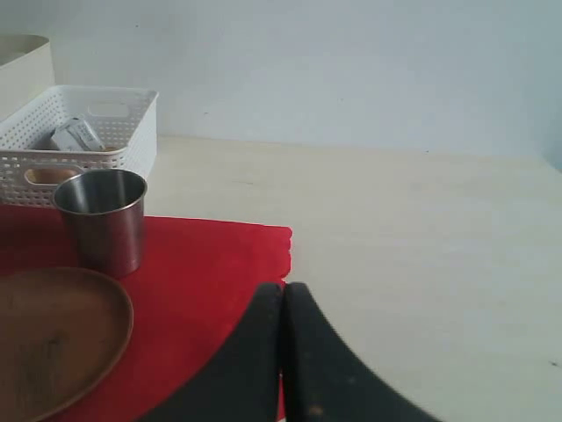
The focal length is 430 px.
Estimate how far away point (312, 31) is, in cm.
60.6
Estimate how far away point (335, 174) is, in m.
0.616
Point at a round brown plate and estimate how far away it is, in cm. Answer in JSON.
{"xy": [65, 316], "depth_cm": 34.8}
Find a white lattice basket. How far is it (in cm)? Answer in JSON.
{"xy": [119, 113], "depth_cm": 62.7}
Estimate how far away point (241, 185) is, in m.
0.579
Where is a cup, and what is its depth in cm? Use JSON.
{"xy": [100, 202], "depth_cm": 41.7}
